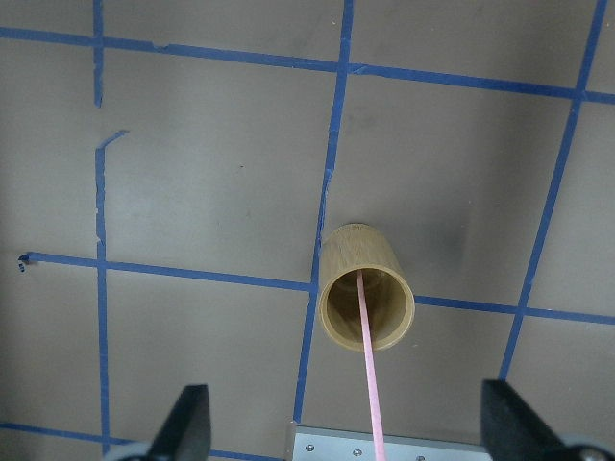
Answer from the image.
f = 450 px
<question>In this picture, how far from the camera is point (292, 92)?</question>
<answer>17.7in</answer>
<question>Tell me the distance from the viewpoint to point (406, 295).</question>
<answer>14.7in</answer>
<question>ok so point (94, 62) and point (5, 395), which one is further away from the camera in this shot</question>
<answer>point (5, 395)</answer>
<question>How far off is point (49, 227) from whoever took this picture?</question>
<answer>19.7in</answer>
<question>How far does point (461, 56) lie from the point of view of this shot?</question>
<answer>17.1in</answer>
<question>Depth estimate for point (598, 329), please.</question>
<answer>20.2in</answer>
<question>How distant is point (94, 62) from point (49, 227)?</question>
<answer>7.4in</answer>
